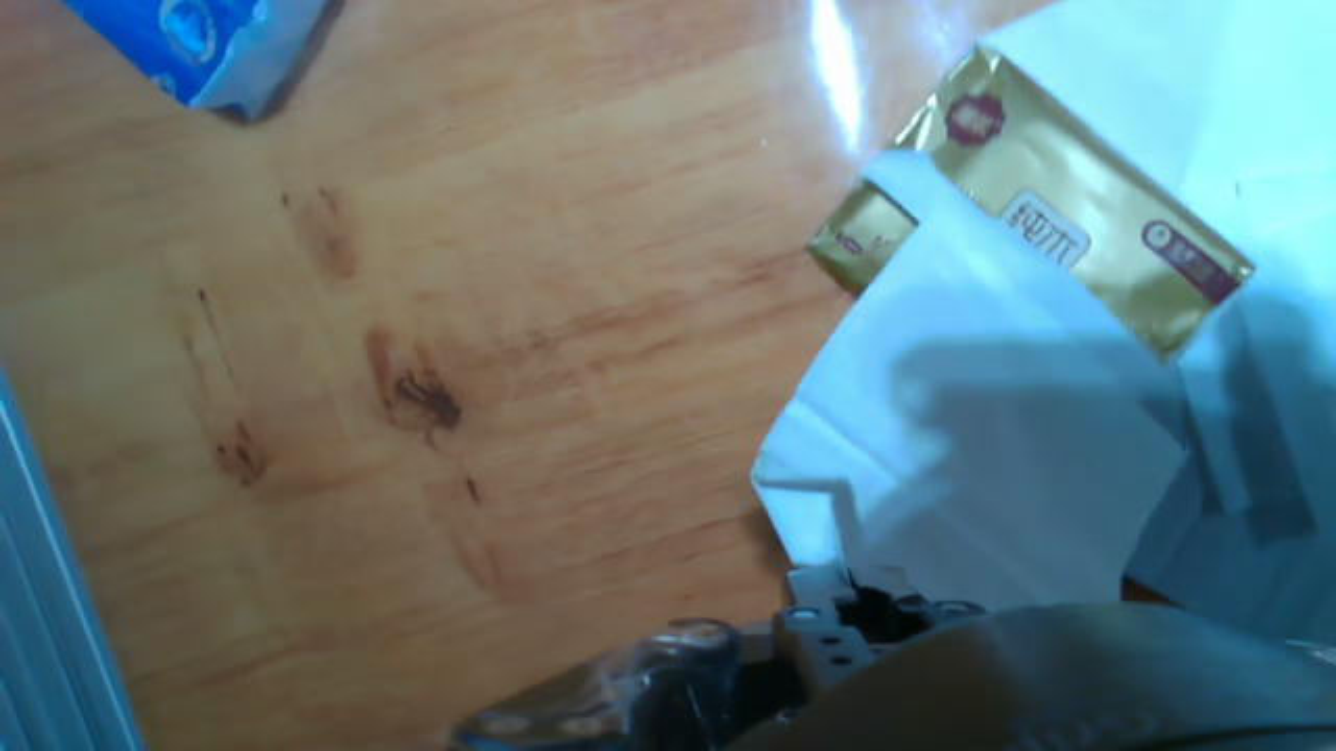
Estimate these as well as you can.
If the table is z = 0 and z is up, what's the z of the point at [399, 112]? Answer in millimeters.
approx. 0 millimeters
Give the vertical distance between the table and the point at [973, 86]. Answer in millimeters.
approx. 52 millimeters
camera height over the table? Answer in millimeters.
approx. 392 millimeters
